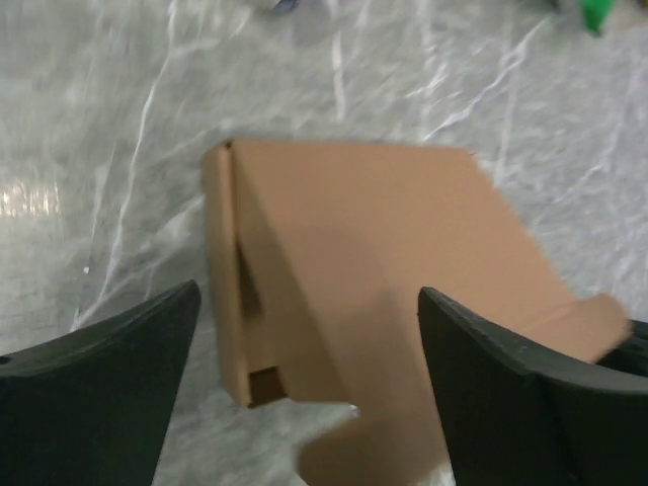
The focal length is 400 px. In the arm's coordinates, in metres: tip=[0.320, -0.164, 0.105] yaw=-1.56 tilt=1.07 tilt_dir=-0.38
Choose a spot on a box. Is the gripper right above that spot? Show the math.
Box: pixel (329, 233)
Where the gripper would land: (295, 291)
Offset right in the picture ≈ 0.022 m
Offset up in the picture ≈ 0.025 m
Picture right, in the arm's axes = (cos(yaw), sin(yaw)) = (cos(-1.56), sin(-1.56)) = (0.011, -1.000)
Picture up, in the arm's axes = (-sin(yaw), cos(yaw)) = (1.000, 0.011)
Move = offset right · picture right + offset up · picture up = 0.022 · (0.011, -1.000) + 0.025 · (1.000, 0.011) = (0.025, -0.022) m
Target = tip + move = (0.320, -0.164) + (0.025, -0.022) = (0.345, -0.186) m
Length of the move = √(0.025² + (-0.022)²) = 0.033 m
Lined up (within 0.02 m)? 0.033 ≥ 0.02, so no
